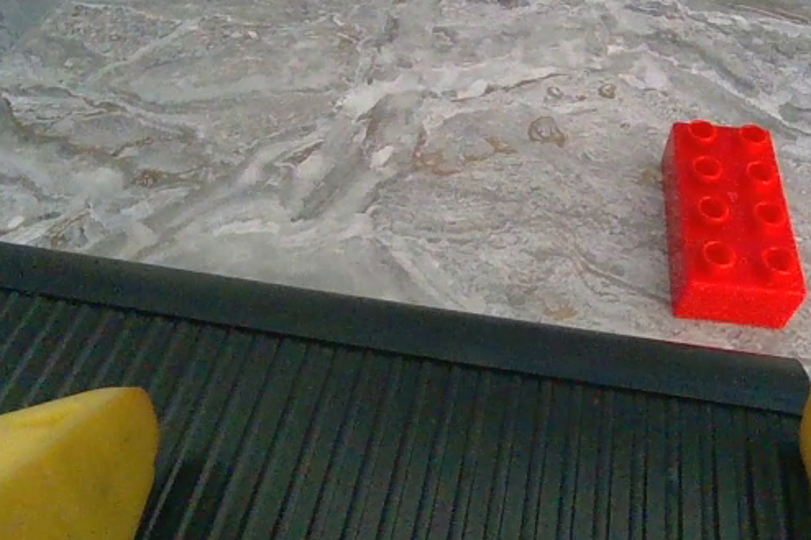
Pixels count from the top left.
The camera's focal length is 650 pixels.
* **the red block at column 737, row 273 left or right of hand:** right
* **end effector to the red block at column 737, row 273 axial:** 8 centimeters
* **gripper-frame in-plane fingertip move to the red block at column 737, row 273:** right by 7 centimeters, down by 3 centimeters
